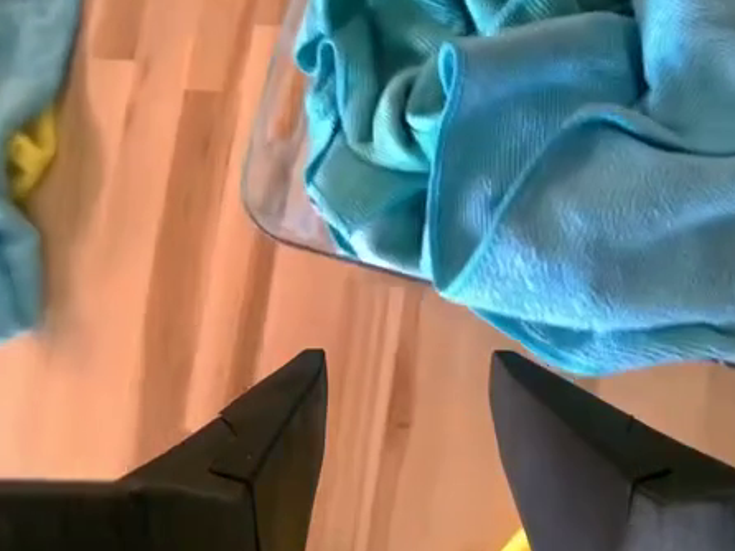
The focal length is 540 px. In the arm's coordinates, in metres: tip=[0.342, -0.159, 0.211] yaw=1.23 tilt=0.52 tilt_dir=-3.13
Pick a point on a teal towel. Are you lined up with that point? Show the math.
Teal towel: at (566, 126)
Where the gripper would land: (456, 364)
Offset right in the image ≈ 0.046 m
Offset up in the image ≈ 0.085 m
Image right, in the arm's axes = (cos(yaw), sin(yaw)) = (cos(1.23), sin(1.23)) = (0.334, 0.942)
Image up, in the arm's axes = (-sin(yaw), cos(yaw)) = (-0.942, 0.334)
Move = offset right * image right + offset up * image up = 0.046 * (0.334, 0.942) + 0.085 * (-0.942, 0.334) = (-0.065, 0.072) m
New position = tip + move = (0.342, -0.159) + (-0.065, 0.072) = (0.277, -0.087) m
Length of the move = sqrt((-0.065)^2 + 0.072^2) = 0.097 m
Lined up (within 0.02 m)? 0.097 >= 0.02, so no
